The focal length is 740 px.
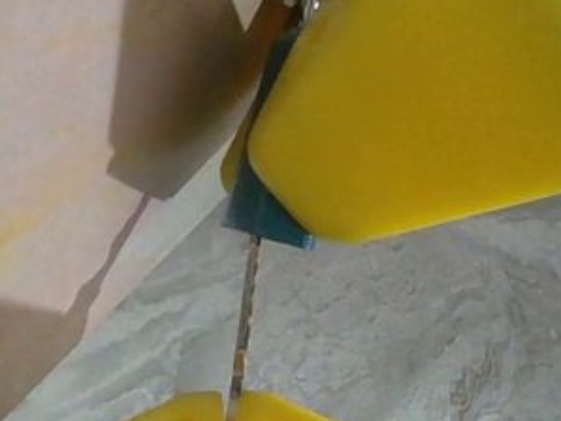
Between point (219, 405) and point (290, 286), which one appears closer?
point (219, 405)

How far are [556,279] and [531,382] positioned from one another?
0.310ft

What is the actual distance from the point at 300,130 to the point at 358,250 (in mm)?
246

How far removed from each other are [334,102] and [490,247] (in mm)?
346

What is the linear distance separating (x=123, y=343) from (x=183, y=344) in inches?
0.89

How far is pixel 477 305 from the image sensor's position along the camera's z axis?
37.0 centimetres

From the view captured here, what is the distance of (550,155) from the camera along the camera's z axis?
73 mm

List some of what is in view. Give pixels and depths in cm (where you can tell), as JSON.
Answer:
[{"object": "key", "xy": [245, 320]}, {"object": "padlock", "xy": [268, 217], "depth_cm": 9.2}]

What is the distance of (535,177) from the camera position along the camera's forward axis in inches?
2.95

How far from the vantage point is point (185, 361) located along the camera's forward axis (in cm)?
23.4

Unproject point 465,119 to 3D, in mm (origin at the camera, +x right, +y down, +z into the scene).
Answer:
(18, -9, 75)

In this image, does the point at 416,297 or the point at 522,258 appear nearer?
the point at 416,297

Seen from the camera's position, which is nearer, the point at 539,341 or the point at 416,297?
the point at 416,297

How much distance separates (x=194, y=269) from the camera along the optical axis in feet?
0.836

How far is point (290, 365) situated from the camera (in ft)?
0.869

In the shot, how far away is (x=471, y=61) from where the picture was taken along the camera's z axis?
0.235 ft

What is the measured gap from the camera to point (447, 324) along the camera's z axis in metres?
0.344

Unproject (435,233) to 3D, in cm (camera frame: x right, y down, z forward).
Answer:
(7.6, 1.1, 37.6)
